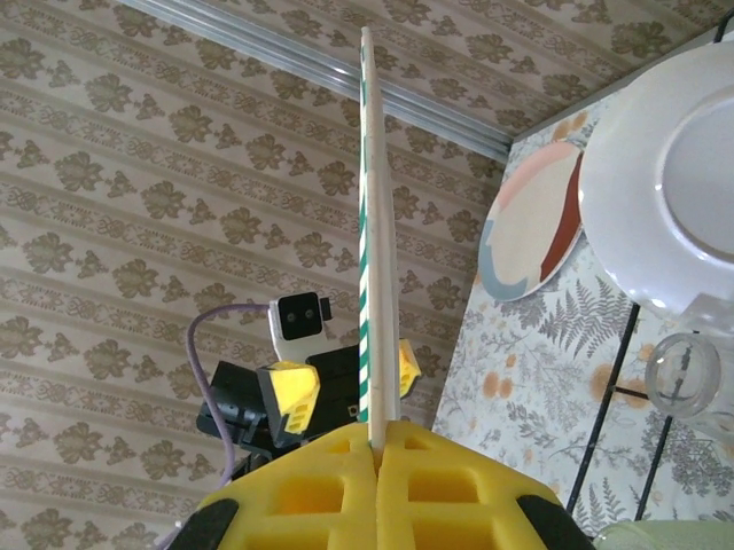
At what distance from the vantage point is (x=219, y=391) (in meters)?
0.430

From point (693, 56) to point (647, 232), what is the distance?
118 mm

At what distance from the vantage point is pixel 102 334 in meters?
0.742

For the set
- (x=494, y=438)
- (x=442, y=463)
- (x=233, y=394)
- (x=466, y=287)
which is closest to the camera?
(x=442, y=463)

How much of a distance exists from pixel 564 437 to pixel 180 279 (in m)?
0.635

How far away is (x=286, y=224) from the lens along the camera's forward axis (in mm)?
817

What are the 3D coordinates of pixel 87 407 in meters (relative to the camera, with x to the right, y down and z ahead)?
(-0.469, 0.220, 0.735)

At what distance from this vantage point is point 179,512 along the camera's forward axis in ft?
2.514

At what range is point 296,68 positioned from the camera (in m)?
0.813

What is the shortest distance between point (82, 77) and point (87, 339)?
17.23 inches

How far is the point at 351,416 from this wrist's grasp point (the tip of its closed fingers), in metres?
0.320

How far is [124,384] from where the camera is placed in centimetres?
74.8

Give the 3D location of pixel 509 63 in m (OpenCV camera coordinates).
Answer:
(0.212, -0.321, 0.676)

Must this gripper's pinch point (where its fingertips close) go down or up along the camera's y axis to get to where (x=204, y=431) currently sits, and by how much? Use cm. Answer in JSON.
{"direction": "down", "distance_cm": 11.9}

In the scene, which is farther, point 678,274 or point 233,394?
point 233,394

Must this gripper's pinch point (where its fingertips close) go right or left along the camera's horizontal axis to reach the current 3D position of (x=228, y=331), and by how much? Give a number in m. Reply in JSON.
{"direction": "left", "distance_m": 0.251}

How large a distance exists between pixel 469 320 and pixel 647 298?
49.2cm

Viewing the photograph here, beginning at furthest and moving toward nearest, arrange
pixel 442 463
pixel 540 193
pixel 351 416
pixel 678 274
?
pixel 540 193 → pixel 351 416 → pixel 678 274 → pixel 442 463

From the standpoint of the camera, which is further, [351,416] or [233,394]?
[233,394]

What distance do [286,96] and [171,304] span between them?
424 millimetres

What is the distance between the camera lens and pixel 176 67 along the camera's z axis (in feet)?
2.537

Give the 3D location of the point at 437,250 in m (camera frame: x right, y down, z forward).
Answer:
(0.133, -0.048, 0.889)

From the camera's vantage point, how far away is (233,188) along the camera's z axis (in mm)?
795

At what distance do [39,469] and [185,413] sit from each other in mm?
235

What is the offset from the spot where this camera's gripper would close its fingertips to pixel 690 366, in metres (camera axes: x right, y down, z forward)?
(0.202, 0.022, 0.187)

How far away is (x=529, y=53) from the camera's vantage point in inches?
25.23

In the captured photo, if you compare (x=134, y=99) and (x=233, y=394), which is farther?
(x=134, y=99)
